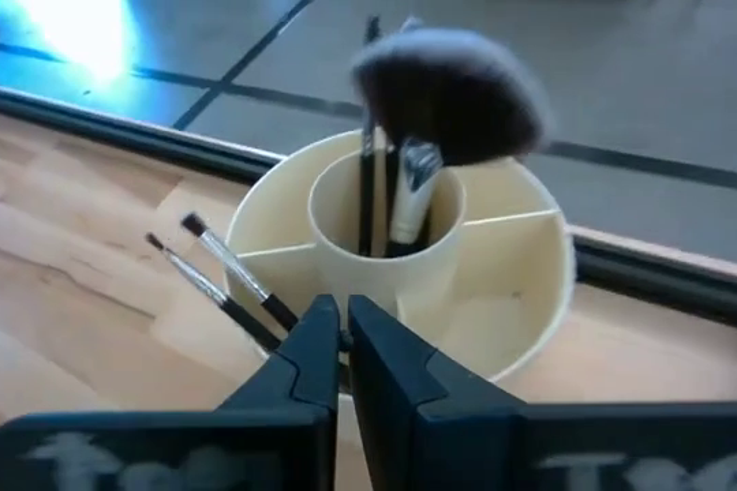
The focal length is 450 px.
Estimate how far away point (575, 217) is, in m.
1.312
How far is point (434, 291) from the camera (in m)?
0.184
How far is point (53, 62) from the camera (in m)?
2.492
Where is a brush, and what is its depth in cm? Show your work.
Pixel: (448, 87)
Edge pixels: (385, 131), (519, 62)
Size in the image = sqrt((519 - 385)^2 + (131 - 62)^2) = 151 px
Real size: about 5.1 cm
Depth = focal length * real size / size in the image = 450 * 5.1 / 151 = 15.2 cm
